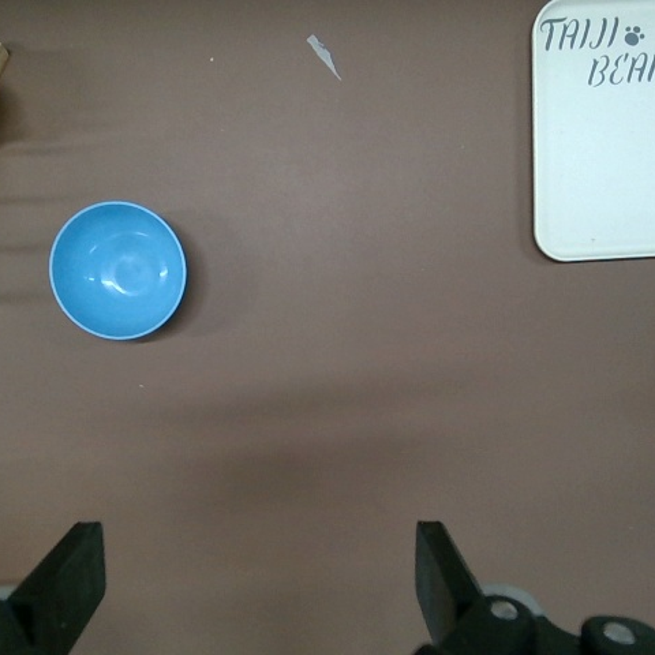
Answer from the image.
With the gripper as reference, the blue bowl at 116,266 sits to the left.
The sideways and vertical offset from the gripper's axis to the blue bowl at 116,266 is 17.6 centimeters to the left and 9.7 centimeters up.
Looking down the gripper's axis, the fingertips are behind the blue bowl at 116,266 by 39.5 centimeters.
